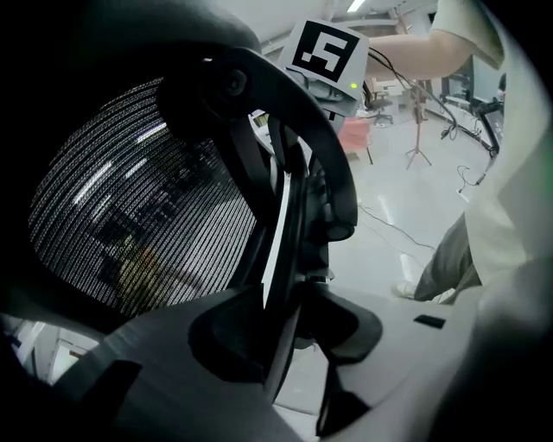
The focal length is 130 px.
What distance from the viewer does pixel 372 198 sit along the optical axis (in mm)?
1201

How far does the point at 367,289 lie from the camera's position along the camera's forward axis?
2.587ft

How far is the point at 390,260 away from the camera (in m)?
0.82

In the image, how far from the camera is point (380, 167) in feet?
4.49

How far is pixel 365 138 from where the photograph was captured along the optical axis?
129.0cm

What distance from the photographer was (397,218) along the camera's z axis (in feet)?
3.17

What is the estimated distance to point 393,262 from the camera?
80.6 centimetres

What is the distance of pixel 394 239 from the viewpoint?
891 millimetres
